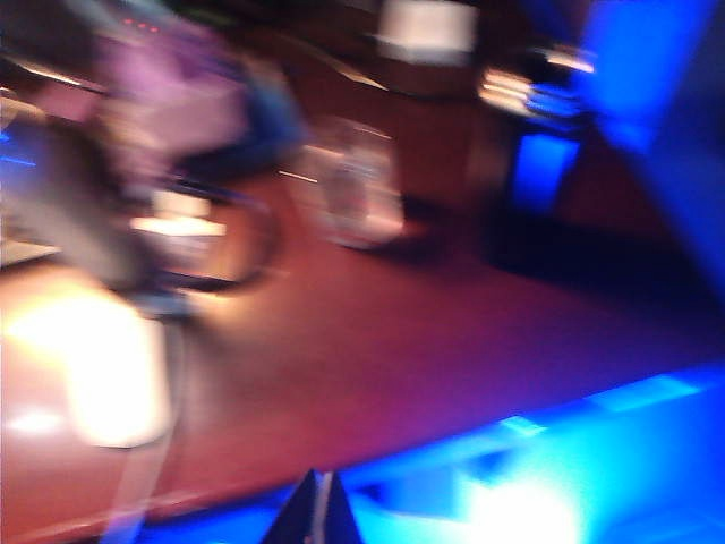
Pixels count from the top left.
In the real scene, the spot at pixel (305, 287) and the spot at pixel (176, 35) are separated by 0.299m, point to point.
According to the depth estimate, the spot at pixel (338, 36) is 0.646m from the camera.
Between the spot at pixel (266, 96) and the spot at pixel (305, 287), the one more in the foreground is the spot at pixel (305, 287).
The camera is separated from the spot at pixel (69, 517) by 0.408m.
